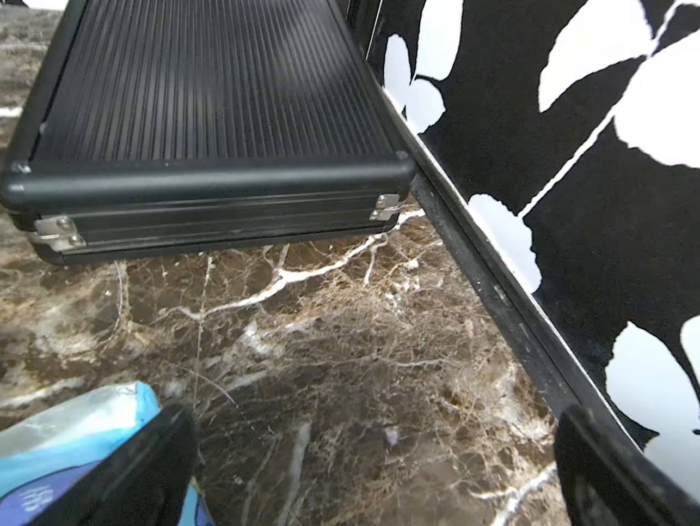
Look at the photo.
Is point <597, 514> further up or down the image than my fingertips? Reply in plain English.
Point <597, 514> is further down in the image.
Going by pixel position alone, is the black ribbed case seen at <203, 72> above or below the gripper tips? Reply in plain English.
The black ribbed case seen at <203, 72> appears above the gripper tips in the frame.
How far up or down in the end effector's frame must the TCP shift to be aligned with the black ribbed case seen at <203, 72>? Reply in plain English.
The up/down move of the end effector in its own frame that lines it up with the black ribbed case seen at <203, 72> is 5.7 cm up.
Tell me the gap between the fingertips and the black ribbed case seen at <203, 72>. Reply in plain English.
The separation between the fingertips and the black ribbed case seen at <203, 72> measures 21.9 cm.
